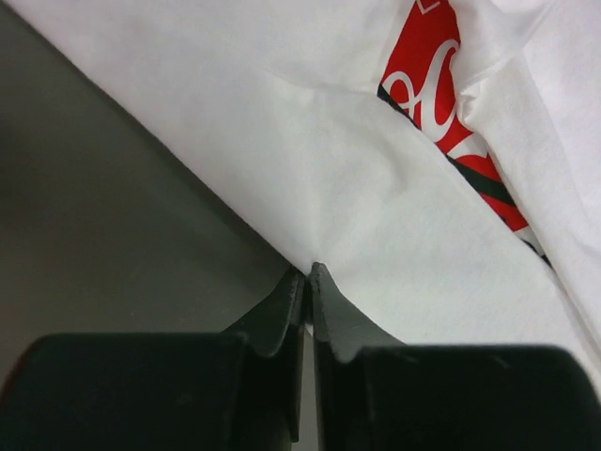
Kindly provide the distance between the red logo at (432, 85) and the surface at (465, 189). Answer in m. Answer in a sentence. The distance from the red logo at (432, 85) to the surface at (465, 189) is 0.05 meters.
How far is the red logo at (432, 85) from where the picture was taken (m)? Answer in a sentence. Seen from the camera, the red logo at (432, 85) lies at a depth of 0.15 meters.
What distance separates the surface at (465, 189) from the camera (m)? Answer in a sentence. The surface at (465, 189) is at a depth of 0.16 meters.
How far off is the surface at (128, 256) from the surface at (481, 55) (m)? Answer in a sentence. A string stretched from the surface at (481, 55) to the surface at (128, 256) would measure 0.16 meters.
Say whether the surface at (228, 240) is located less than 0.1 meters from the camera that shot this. No
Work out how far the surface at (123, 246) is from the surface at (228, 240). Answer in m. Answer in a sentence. As the crow flies, the surface at (123, 246) to the surface at (228, 240) is 0.04 meters.
